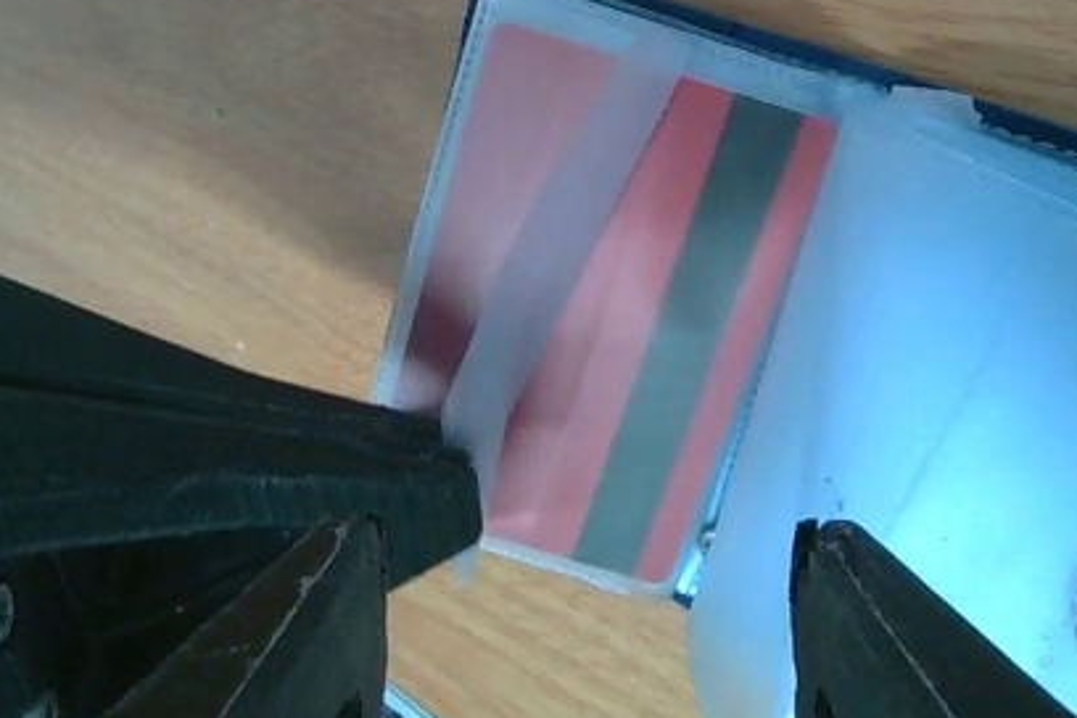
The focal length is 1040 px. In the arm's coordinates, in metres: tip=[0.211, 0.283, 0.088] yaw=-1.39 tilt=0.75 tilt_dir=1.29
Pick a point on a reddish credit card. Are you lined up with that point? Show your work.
Reddish credit card: at (621, 423)
Where the gripper would land if lowered vertically: (861, 416)
Offset right in the picture: about -0.045 m
Offset up in the picture: about -0.012 m
Picture right, in the arm's axes = (cos(yaw), sin(yaw)) = (cos(-1.39), sin(-1.39)) = (0.180, -0.984)
Picture up, in the arm's axes = (-sin(yaw), cos(yaw)) = (0.984, 0.180)
Move = offset right * picture right + offset up * picture up = -0.045 * (0.180, -0.984) + (-0.012) * (0.984, 0.180) = (-0.020, 0.042) m
Target = tip + move = (0.211, 0.283) + (-0.020, 0.042) = (0.191, 0.325) m
Distance to move = sqrt((-0.020)^2 + 0.042^2) = 0.047 m
Lined up (within 0.02 m)? 0.047 >= 0.02, so no
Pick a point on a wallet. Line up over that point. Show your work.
Wallet: at (743, 281)
Where the gripper would land if lowered vertically: (861, 416)
Offset right in the picture: about -0.026 m
Offset up in the picture: about 0.013 m
Picture right, in the arm's axes = (cos(yaw), sin(yaw)) = (cos(-1.39), sin(-1.39)) = (0.180, -0.984)
Picture up, in the arm's axes = (-sin(yaw), cos(yaw)) = (0.984, 0.180)
Move = offset right * picture right + offset up * picture up = -0.026 * (0.180, -0.984) + 0.013 * (0.984, 0.180) = (0.008, 0.028) m
Target = tip + move = (0.211, 0.283) + (0.008, 0.028) = (0.219, 0.311) m
Distance to move = sqrt(0.008^2 + 0.028^2) = 0.029 m
Lined up before moving (within 0.02 m)? 0.029 >= 0.02, so no
